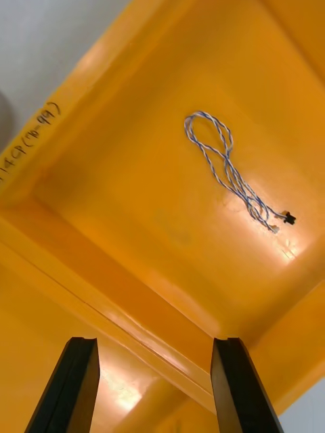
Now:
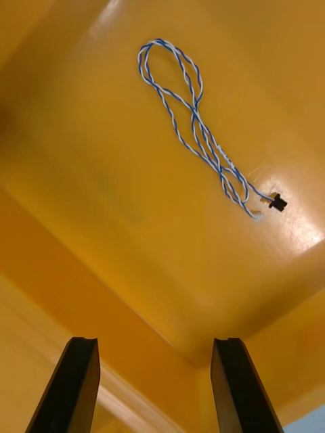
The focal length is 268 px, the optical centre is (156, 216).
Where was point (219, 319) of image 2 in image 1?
[252, 312]
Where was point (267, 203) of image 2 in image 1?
[282, 219]
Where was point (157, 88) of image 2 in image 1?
[199, 144]
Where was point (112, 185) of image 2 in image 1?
[167, 218]
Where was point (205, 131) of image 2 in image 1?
[235, 173]
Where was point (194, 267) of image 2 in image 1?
[231, 273]
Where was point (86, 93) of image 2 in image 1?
[146, 151]
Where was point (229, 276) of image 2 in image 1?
[257, 277]
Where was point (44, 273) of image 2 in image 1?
[128, 293]
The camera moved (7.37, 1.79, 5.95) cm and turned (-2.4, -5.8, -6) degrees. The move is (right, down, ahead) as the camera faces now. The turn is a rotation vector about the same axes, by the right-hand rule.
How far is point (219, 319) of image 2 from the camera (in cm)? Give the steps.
In image 1: (252, 312)
Lens distortion: small
Without the rotation = (252, 312) rotated by (2.4, 5.8, 6) degrees = (272, 314)
Shift in x = 272 − 219 = 53 px
Pixels from centre = 272 − 156 = 116 px
Depth = (focal length × move right − pixels from centre × move ahead) ÷ shift = (268 × 7.37 − 116 × 5.95) ÷ 53 = (1975.16 − 690.2) ÷ 53 = 1284.96 ÷ 53 = 24.2 cm
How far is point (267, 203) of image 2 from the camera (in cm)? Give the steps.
In image 1: (282, 219)
Lens distortion: small
Without the rotation = (282, 219) rotated by (2.4, 5.8, 6) degrees = (316, 223)
Shift in x = 316 − 267 = 49 px
Pixels from centre = 316 − 156 = 160 px
Depth = (focal length × move right − pixels from centre × move ahead) ÷ shift = (268 × 7.37 − 160 × 5.95) ÷ 49 = (1975.16 − 952) ÷ 49 = 1023.16 ÷ 49 = 20.9 cm
